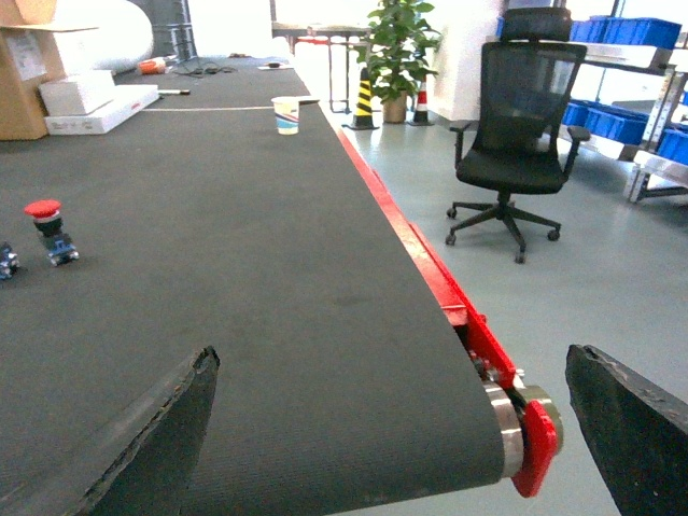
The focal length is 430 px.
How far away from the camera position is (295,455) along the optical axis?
1.111 feet

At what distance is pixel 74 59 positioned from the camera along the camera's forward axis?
52.74 inches

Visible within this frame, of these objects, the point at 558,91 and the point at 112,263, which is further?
the point at 558,91

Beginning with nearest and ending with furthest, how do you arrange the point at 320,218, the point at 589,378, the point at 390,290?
the point at 589,378 → the point at 390,290 → the point at 320,218

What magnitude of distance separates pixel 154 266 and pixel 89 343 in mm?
153

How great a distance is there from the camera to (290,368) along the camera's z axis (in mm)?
407

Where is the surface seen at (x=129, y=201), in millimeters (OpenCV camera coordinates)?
(-378, -99, 770)

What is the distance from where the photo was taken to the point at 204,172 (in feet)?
2.98

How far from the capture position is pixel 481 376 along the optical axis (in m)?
0.46

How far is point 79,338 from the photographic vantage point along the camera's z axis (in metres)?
0.44

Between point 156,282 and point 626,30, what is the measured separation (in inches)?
123.90

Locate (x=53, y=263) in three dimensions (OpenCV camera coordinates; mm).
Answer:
(-373, 7, 559)

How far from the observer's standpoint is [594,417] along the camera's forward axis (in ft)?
0.29

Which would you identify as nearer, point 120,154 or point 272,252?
point 272,252

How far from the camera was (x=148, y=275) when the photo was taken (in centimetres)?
55.0

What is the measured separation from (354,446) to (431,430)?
0.218 feet

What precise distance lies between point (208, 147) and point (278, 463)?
2.917ft

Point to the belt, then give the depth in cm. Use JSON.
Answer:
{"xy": [267, 301], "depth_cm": 50.1}
